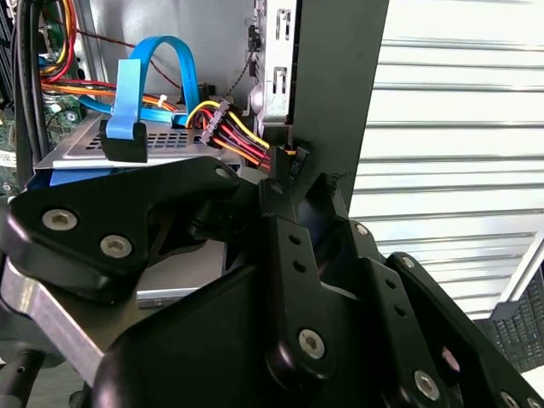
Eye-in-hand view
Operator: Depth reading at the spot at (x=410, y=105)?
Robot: 34.1 cm
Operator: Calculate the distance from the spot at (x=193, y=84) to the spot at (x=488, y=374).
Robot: 18.6 cm
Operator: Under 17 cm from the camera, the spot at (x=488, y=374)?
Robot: Yes
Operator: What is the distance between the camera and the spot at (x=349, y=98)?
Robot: 15.2 cm
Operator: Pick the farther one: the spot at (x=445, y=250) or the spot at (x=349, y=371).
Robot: The spot at (x=445, y=250)
